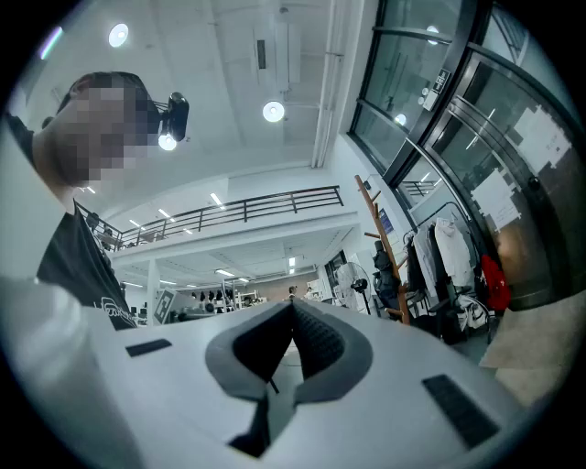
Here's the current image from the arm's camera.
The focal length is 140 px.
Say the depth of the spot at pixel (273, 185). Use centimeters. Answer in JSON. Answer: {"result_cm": 377.4}
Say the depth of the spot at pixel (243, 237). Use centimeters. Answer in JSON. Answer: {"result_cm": 290.4}
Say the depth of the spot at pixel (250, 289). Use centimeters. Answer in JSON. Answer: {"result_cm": 526.5}
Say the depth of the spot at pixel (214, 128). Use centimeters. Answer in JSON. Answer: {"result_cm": 303.2}
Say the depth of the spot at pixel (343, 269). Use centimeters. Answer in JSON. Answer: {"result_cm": 329.3}
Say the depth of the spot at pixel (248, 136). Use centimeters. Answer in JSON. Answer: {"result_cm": 349.6}
